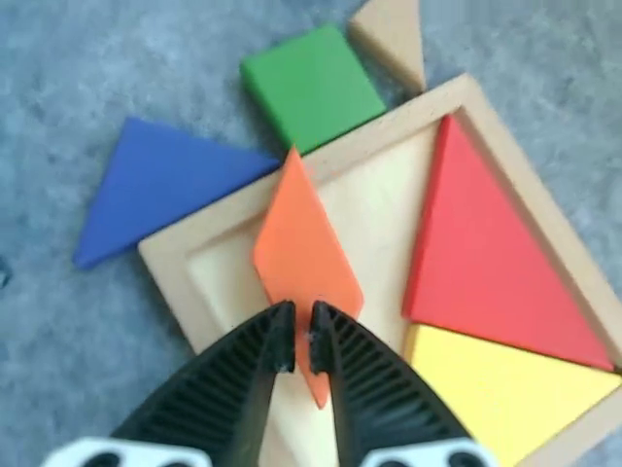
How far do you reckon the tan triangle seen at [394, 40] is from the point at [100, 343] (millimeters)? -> 114
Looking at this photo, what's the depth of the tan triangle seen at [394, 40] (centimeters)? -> 12.7
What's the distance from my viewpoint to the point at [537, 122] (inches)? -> 5.2
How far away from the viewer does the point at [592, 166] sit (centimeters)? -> 13.2
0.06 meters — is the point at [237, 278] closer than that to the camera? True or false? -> false
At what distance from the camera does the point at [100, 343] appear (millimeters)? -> 111
